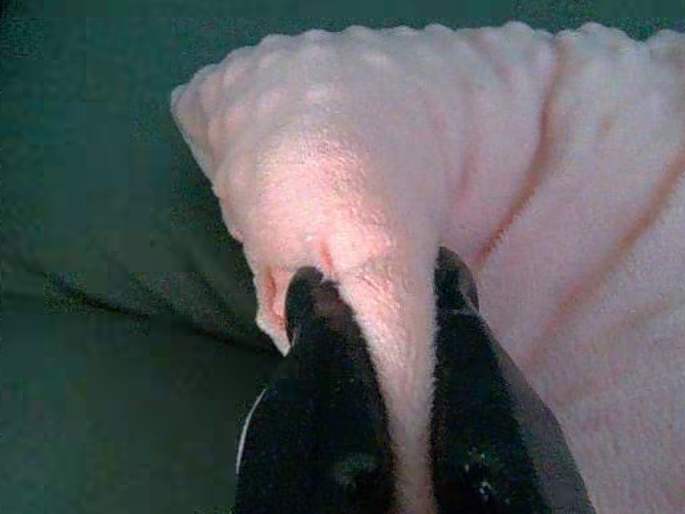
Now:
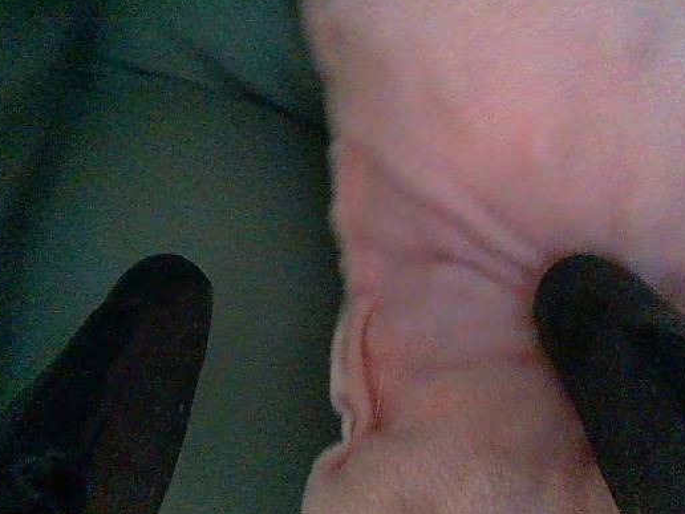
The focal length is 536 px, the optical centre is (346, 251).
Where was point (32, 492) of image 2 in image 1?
on the gripper
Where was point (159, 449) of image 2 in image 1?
on the gripper
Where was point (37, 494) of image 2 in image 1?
on the gripper
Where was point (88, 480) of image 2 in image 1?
on the gripper
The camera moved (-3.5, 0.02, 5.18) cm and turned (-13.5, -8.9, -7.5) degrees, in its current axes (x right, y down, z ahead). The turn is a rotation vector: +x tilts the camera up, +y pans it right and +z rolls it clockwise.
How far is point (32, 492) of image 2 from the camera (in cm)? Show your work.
Same point in image 1: it moves with the camera, so can't triangulate
Depth ≈ 5.3 cm
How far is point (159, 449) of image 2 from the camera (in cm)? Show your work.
Same point in image 1: it moves with the camera, so can't triangulate
Depth ≈ 7.8 cm
